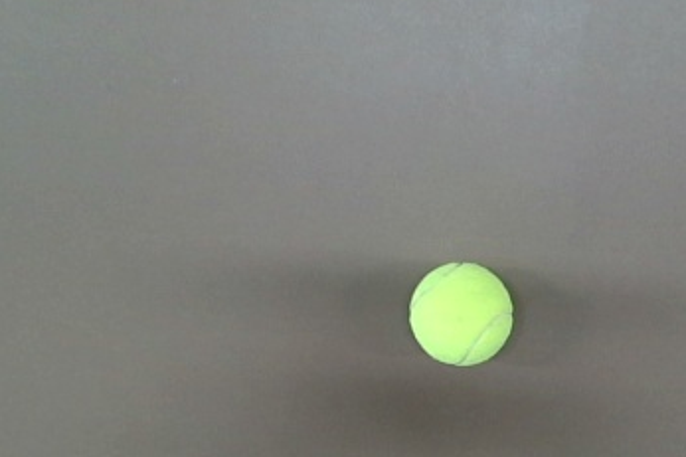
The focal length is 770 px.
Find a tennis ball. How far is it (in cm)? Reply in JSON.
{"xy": [463, 305], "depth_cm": 47.2}
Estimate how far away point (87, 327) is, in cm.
53.7
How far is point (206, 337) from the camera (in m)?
0.534
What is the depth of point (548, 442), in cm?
53.5
